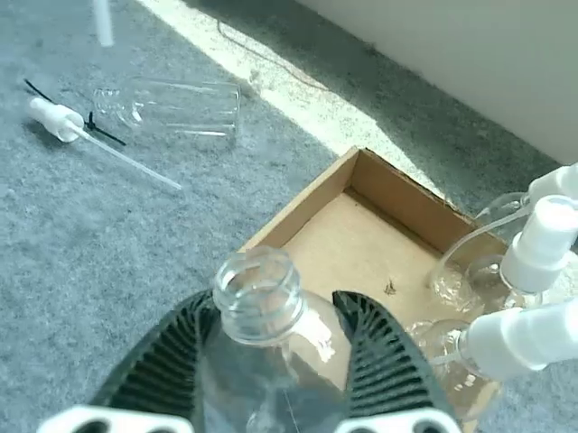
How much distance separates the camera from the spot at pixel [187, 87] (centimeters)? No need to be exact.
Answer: Relative to the camera, the spot at pixel [187, 87] sits at a depth of 37 cm.
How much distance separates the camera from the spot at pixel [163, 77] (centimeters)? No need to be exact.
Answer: Relative to the camera, the spot at pixel [163, 77] sits at a depth of 37 cm.
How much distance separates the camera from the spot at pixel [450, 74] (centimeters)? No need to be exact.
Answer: Relative to the camera, the spot at pixel [450, 74] sits at a depth of 44 cm.
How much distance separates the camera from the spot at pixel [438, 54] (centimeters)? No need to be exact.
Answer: Relative to the camera, the spot at pixel [438, 54] sits at a depth of 43 cm.
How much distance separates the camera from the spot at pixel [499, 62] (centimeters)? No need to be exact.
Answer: Relative to the camera, the spot at pixel [499, 62] sits at a depth of 40 cm.
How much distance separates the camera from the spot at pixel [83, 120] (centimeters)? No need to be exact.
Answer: Relative to the camera, the spot at pixel [83, 120] sits at a depth of 33 cm.
